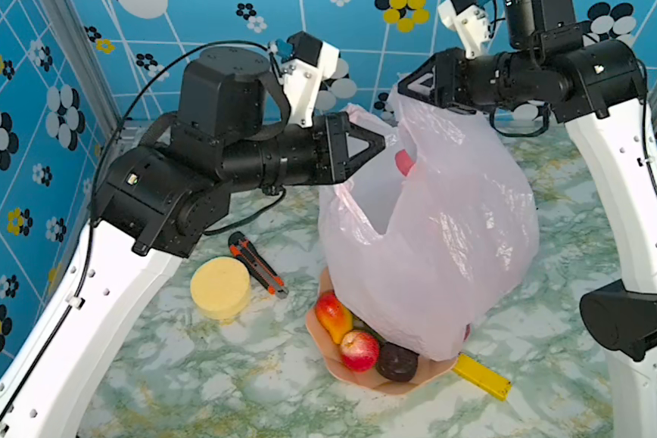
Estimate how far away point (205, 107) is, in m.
0.424
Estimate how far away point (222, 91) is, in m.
0.420
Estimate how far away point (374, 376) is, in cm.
84.0
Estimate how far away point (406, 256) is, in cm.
60.1
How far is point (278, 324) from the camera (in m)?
0.937
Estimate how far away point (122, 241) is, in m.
0.407
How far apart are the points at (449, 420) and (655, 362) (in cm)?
35.2
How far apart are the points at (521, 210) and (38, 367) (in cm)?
60.5
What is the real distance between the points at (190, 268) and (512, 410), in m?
0.586
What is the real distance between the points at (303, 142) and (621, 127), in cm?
29.6
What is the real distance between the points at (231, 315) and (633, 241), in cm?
65.2
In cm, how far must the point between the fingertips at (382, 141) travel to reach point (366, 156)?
3.2
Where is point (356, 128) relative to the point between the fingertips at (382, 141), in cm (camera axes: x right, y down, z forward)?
-2.8, -1.1, -3.2
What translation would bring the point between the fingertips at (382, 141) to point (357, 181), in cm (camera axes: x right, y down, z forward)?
-2.7, 4.2, -2.2
